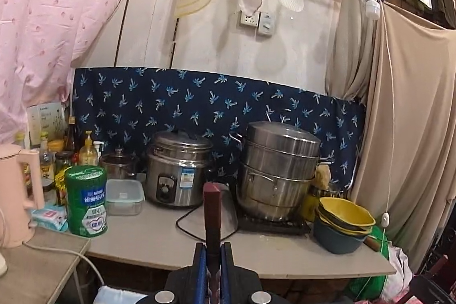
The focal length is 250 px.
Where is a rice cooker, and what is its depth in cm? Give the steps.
Position in the image: (179, 174)
Edges: (147, 165), (205, 175)
Size in pixels = √((205 − 147)² + (175 − 165)²) = 59 px
Physical size ≈ 21.4 cm
Distance = focal length × physical size ÷ size in pixels = 250 × 21.4 ÷ 59 = 90.7 cm
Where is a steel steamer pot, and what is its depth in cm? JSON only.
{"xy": [278, 169], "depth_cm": 77.8}
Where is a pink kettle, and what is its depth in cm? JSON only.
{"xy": [9, 193], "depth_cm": 43.7}
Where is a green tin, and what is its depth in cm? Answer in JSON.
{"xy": [86, 200], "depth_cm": 59.9}
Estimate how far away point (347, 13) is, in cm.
90.2
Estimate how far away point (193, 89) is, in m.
1.016
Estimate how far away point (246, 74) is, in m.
1.109
